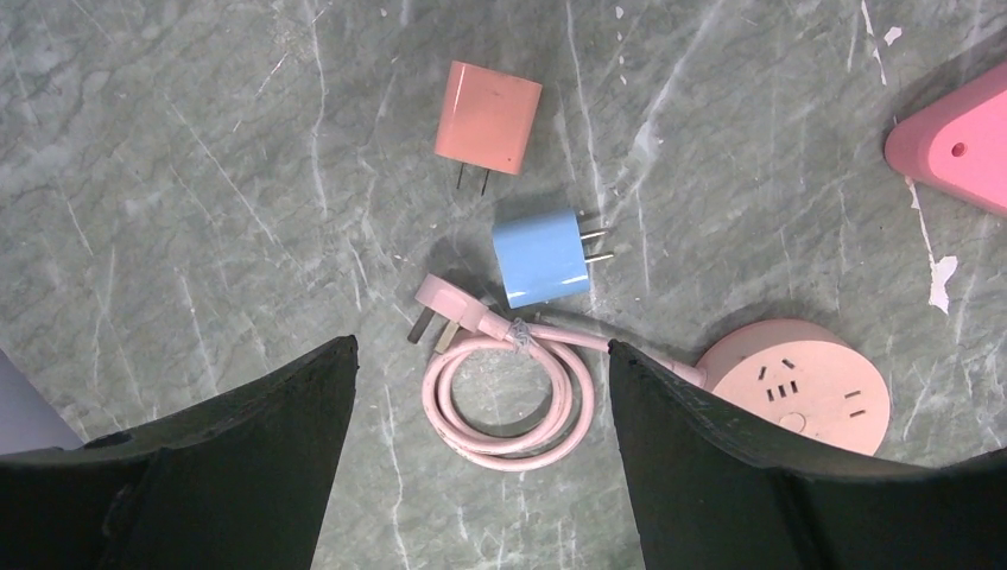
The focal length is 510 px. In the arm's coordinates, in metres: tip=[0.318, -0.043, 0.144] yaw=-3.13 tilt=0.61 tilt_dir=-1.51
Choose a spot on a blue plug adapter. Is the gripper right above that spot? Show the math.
Blue plug adapter: at (543, 261)
Where the gripper would land: (497, 264)
Error right in the picture ≈ 0.022 m
Error up in the picture ≈ 0.002 m
Picture right, in the arm's axes = (cos(yaw), sin(yaw)) = (cos(-3.13), sin(-3.13)) = (-1.000, -0.012)
Picture up, in the arm's axes = (-sin(yaw), cos(yaw)) = (0.012, -1.000)
Move = error right * picture right + error up * picture up = 0.022 * (-1.000, -0.012) + 0.002 * (0.012, -1.000) = (-0.022, -0.002) m
Goal = tip + move = (0.318, -0.043) + (-0.022, -0.002) = (0.296, -0.045) m
Length of the move = sqrt((-0.022)^2 + (-0.002)^2) = 0.022 m
Lined up (within 0.02 m)? 0.022 >= 0.02, so no
